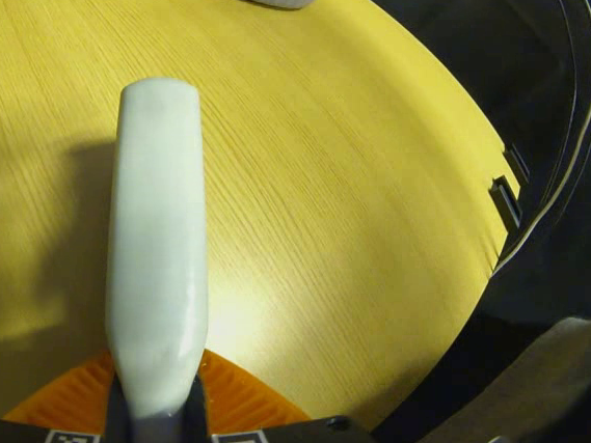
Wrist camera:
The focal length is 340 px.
Of the two, the broom at [158, 234] and the spot at [273, 353], which one is farther back?
Options: the broom at [158, 234] | the spot at [273, 353]
Answer: the spot at [273, 353]
Is the spot at [305, 267] more than 20 inches from where the picture was taken?
Options: Yes | No
Answer: No
The spot at [259, 349] and the spot at [183, 303]: which is further from the camera?
Options: the spot at [183, 303] | the spot at [259, 349]
Answer: the spot at [259, 349]
Give me the range from the camera to the spot at [418, 192].
Options: 13.4 inches | 19.8 inches
Answer: 13.4 inches
what depth is the spot at [194, 264] at
Options: 2.6 inches | 7.4 inches | 4.4 inches
Answer: 4.4 inches
